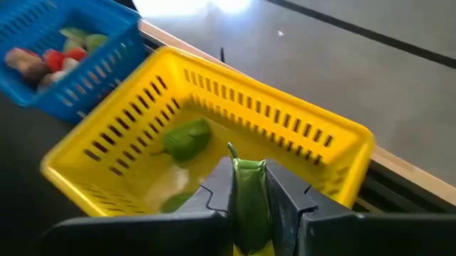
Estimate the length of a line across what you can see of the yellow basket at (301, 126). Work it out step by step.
Physical size ≈ 16.7 cm
Edge pixels: (69, 134), (355, 123)
Size in pixels = √((355 - 69)² + (134 - 123)²) = 286 px
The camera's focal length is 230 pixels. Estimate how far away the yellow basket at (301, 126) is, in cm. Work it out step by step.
Depth = focal length × physical size / size in pixels = 230 × 16.7 / 286 = 13.4 cm
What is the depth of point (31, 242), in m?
0.169
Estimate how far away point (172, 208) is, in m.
0.161
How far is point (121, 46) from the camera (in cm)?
19.7
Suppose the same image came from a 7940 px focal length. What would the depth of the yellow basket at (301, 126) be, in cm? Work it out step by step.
Depth = focal length × physical size / size in pixels = 7940 × 16.7 / 286 = 463.6 cm
